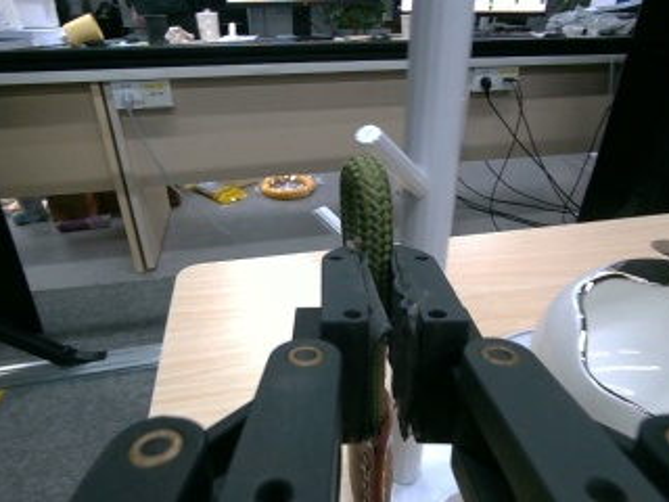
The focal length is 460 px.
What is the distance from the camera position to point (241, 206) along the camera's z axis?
7.269ft

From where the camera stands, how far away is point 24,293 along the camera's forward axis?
115.5 centimetres

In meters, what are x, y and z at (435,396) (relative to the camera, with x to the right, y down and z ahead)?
(0.018, 0.026, 0.082)

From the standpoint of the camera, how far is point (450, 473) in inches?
9.95

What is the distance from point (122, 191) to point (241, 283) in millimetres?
1240

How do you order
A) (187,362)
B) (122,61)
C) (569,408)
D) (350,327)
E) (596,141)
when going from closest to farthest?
(569,408) → (350,327) → (187,362) → (122,61) → (596,141)

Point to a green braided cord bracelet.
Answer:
(368, 214)

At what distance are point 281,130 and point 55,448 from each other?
3.569 feet

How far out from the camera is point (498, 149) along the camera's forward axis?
5.571ft

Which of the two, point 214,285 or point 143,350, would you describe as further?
point 143,350

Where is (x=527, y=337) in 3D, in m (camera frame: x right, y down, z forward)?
(0.152, 0.068, 0.355)

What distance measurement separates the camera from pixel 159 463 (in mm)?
53

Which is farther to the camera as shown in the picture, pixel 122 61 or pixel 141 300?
pixel 141 300

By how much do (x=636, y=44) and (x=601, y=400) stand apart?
130.0 centimetres

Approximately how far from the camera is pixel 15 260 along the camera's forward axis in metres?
1.108

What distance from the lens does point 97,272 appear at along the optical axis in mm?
1673

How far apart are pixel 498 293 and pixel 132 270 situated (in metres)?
1.544

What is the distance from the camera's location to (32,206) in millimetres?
2008
